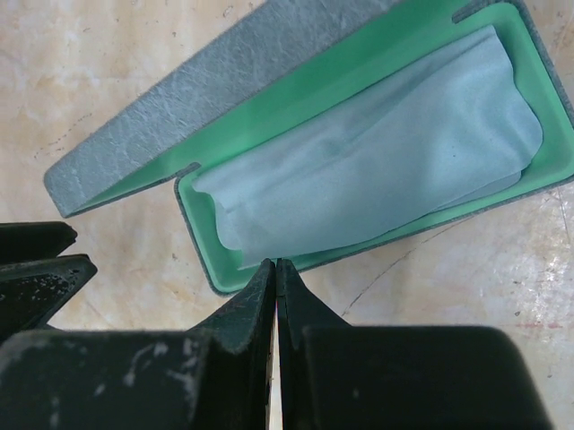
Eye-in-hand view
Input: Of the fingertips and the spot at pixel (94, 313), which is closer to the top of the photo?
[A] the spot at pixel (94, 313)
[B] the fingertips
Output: [B]
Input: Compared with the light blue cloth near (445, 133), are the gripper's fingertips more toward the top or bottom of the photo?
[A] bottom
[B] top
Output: [A]
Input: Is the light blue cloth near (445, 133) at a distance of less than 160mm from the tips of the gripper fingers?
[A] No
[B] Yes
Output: [B]
